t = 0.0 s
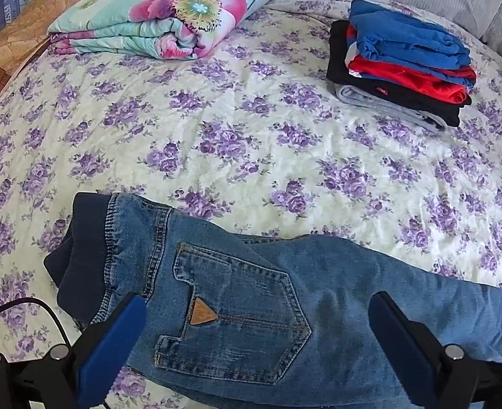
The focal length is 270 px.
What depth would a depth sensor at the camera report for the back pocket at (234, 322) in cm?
approx. 22.0 cm

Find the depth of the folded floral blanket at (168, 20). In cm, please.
approx. 37.2 cm

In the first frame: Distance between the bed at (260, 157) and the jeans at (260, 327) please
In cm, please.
approx. 20.4 cm

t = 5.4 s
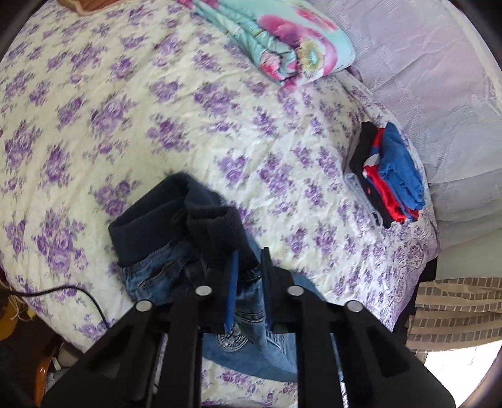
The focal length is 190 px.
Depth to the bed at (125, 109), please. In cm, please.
approx. 19.0 cm

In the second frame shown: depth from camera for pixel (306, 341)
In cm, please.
approx. 4.8 cm

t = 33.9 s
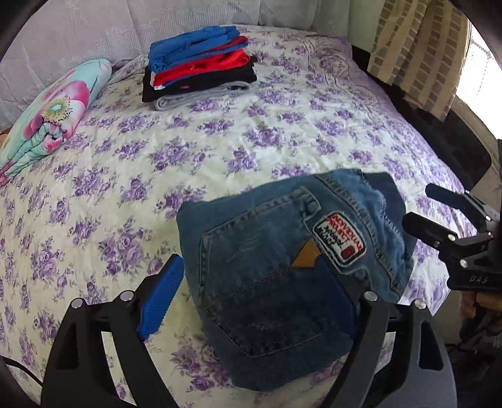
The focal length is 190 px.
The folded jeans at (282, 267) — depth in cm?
approx. 13.8 cm

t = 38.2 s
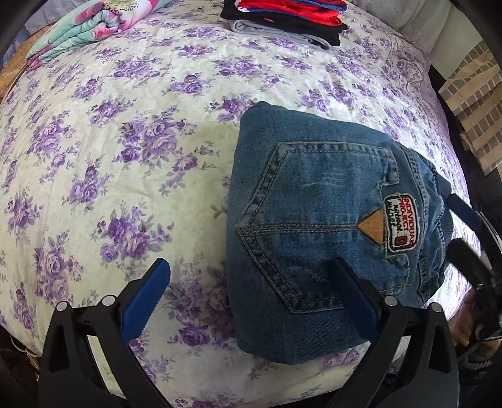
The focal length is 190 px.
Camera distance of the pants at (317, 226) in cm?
approx. 10.3 cm

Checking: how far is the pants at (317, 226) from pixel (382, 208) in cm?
approx. 5.5 cm

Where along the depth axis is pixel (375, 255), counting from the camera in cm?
approx. 10.4 cm

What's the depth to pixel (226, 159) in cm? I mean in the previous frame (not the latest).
approx. 27.4 cm

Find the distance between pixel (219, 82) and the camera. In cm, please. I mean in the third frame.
approx. 38.5 cm

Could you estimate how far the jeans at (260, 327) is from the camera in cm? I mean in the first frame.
approx. 21.8 cm

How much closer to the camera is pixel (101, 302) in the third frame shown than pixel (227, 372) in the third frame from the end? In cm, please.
5.3 cm

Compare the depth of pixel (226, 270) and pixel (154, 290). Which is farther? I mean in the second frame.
pixel (154, 290)

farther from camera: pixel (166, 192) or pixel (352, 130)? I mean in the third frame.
pixel (352, 130)

